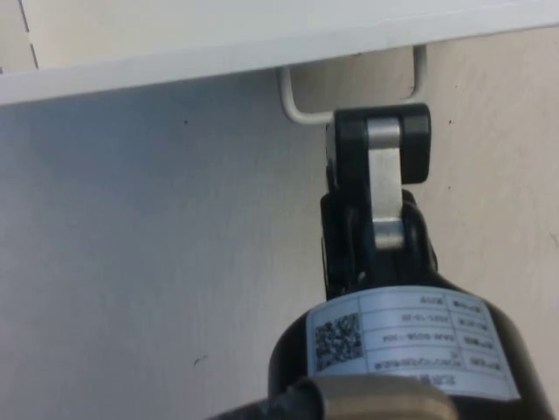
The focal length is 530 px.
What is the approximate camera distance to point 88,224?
49.6 cm

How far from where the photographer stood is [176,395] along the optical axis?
0.502 m

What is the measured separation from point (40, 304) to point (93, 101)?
0.640 ft

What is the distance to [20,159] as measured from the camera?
0.493 metres

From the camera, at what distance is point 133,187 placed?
1.622 feet

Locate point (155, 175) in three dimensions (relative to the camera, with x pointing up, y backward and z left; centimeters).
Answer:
(4.1, -49.4, 11.6)

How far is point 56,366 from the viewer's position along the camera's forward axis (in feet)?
1.644

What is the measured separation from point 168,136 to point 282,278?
0.170m

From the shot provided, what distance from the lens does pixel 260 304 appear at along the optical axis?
0.500m

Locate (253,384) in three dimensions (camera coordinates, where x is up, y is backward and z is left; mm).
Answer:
(-155, -502, 26)

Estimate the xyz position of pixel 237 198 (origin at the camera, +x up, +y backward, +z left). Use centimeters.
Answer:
(2.0, -49.5, 4.1)

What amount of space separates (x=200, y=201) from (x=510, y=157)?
29.0 centimetres

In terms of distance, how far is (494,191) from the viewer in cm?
49.6

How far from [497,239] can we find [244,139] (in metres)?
0.252

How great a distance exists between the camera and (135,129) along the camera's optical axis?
49.2 centimetres

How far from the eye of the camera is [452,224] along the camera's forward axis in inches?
19.58

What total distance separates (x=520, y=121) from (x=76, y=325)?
453 mm

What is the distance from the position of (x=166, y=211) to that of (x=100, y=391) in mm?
180
